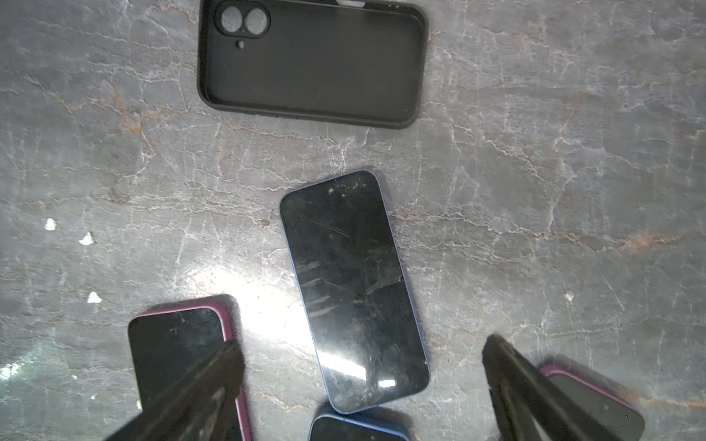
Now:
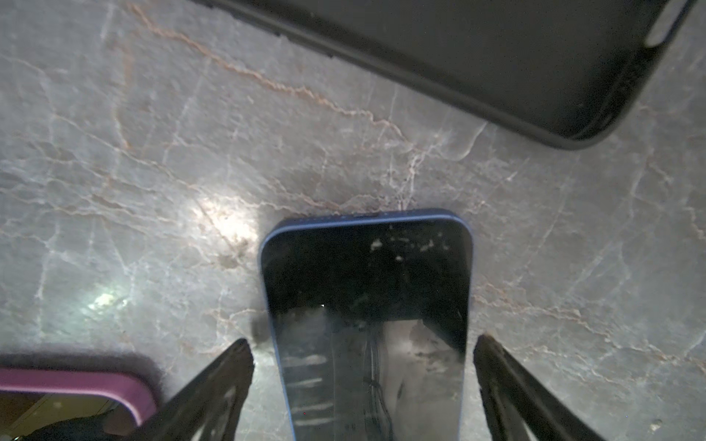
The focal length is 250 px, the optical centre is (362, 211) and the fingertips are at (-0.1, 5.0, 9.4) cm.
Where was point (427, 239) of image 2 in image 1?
[354, 182]
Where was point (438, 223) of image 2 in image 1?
[356, 173]
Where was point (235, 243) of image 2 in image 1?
[268, 211]
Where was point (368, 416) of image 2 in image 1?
[354, 302]
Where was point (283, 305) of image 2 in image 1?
[292, 232]
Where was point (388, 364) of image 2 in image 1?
[354, 261]
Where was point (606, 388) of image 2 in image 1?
[510, 267]
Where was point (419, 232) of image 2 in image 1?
[349, 180]
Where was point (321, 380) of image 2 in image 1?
[319, 279]
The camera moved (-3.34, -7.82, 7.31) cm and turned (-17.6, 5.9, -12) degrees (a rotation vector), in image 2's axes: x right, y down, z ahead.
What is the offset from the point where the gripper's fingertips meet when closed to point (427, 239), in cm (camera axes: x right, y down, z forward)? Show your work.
Same point in image 1: (354, 182)
Lens distortion: small
Without the rotation = (354, 182) rotated by (17.6, -5.9, 12) degrees = (342, 94)
Parallax in y = 94 - 239 = -145 px
Pixels from centre = 94 - 211 = -117 px
Depth = (focal length × move down - pixels from centre × move ahead) / parallax = (250 × (-7.82) - (-117) × 7.31) / (-145) = (-1955 - (-855.27)) / (-145) = -1099.73 / (-145) = 7.6 cm
Right of the camera = (x - centre x) × depth / focal length = (427 - 362) × 7.6 / 250 = 2.0 cm
Down from the camera = (y - centre y) × depth / focal length = (239 - 211) × 7.6 / 250 = 0.9 cm
Offset = (right, down, depth) - fingertips = (2.0, 0.9, 7.6) - (-0.1, 5.0, 9.4) = (2.1, -4.1, -1.8) cm
Would the fingertips close on that exact spot? no
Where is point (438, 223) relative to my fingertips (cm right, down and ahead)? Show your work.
Same point in image 1: (356, 173)
Lens distortion: small
Without the rotation = (356, 173) rotated by (17.6, -5.9, 12) degrees = (346, 84)
Parallax in y = 84 - 223 = -139 px
Pixels from centre = 84 - 211 = -127 px
Depth = (focal length × move down - pixels from centre × move ahead) / parallax = (250 × (-7.82) - (-127) × 7.31) / (-139) = (-1955 - (-928.37)) / (-139) = -1026.63 / (-139) = 7.4 cm
Right of the camera = (x - centre x) × depth / focal length = (438 - 362) × 7.4 / 250 = 2.2 cm
Down from the camera = (y - centre y) × depth / focal length = (223 - 211) × 7.4 / 250 = 0.4 cm
Offset = (right, down, depth) - fingertips = (2.2, 0.4, 7.4) - (-0.1, 5.0, 9.4) = (2.3, -4.6, -2.0) cm
Would the fingertips close on that exact spot? no
